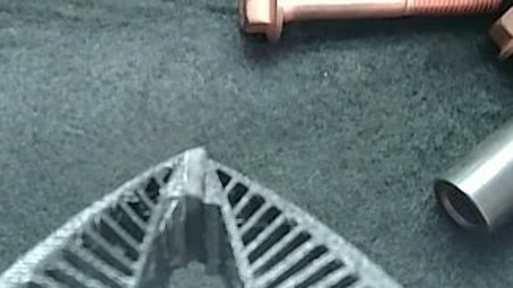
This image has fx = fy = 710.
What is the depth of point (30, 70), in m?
0.180
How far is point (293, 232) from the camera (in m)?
0.105
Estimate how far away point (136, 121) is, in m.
0.177
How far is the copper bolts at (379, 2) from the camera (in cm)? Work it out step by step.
True size: about 7.2 cm
Edges: (239, 2), (501, 2)
Apparent size = 501 - 239 = 262 px
Distance from the camera = focal length * true size / apparent size = 710 * 7.2 / 262 = 19.5 cm
